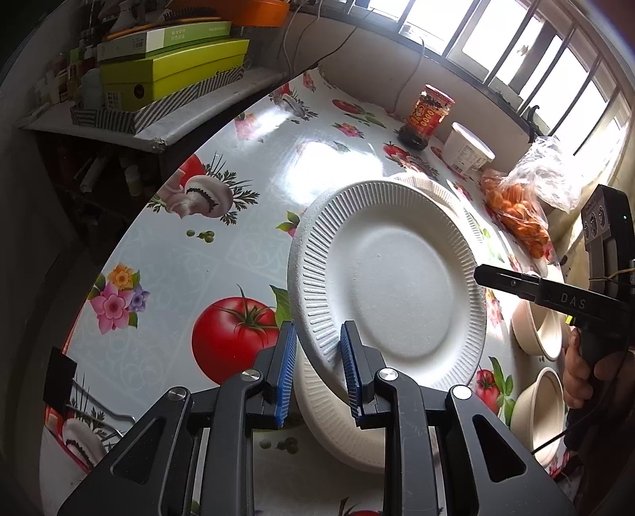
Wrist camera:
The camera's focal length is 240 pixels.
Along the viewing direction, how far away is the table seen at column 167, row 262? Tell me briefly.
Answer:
Looks like 16.8 cm.
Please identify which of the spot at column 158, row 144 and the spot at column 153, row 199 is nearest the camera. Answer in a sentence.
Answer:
The spot at column 153, row 199 is in front.
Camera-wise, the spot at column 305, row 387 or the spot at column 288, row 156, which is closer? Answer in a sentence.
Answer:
It looks like the spot at column 305, row 387 is nearer.
